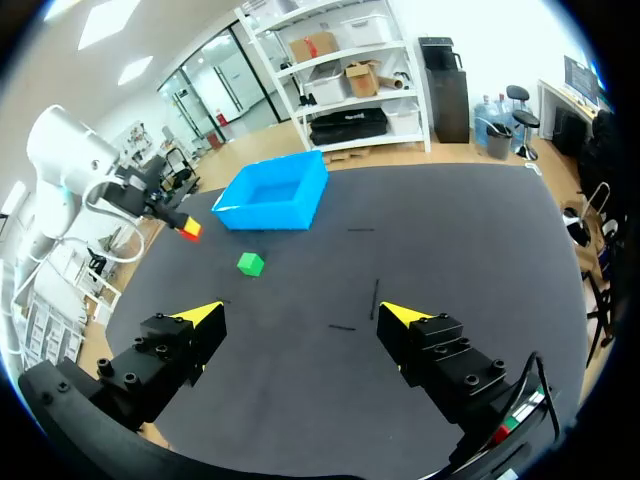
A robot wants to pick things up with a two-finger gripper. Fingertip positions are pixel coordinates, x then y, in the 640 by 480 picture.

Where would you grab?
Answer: [[242, 285], [261, 250]]

